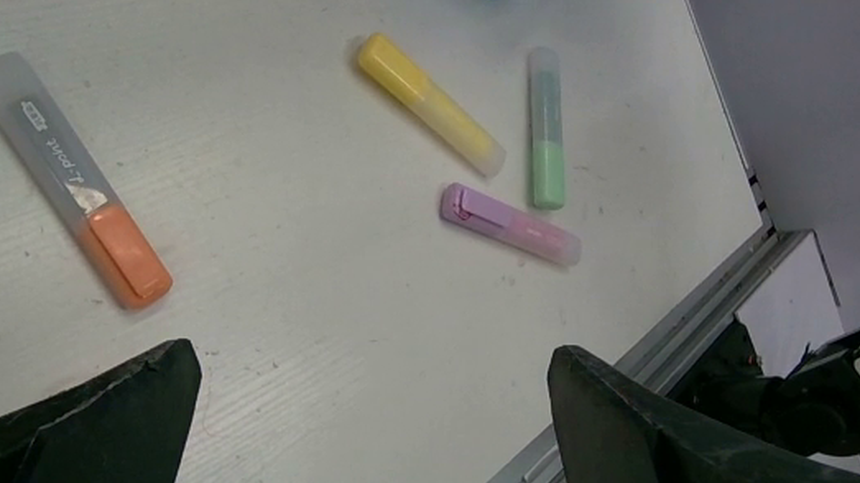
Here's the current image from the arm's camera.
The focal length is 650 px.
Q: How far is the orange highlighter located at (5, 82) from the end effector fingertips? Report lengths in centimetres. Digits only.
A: 22.1
